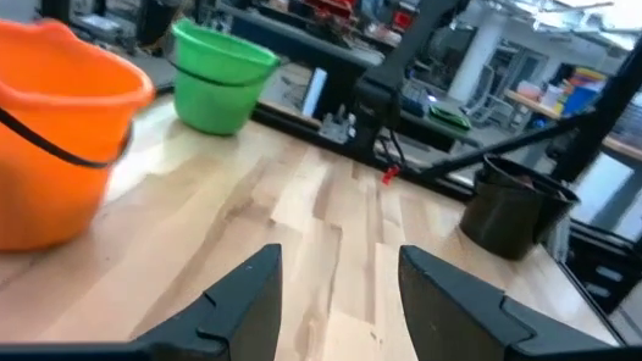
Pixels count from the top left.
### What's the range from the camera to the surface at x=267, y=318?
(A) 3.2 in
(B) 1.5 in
(A) 3.2 in

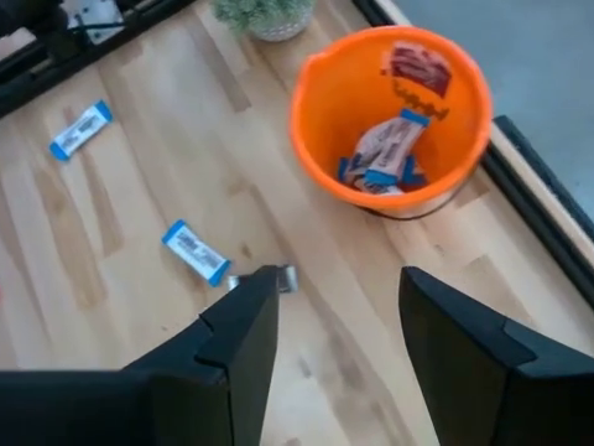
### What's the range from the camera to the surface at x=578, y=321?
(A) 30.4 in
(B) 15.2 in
(B) 15.2 in

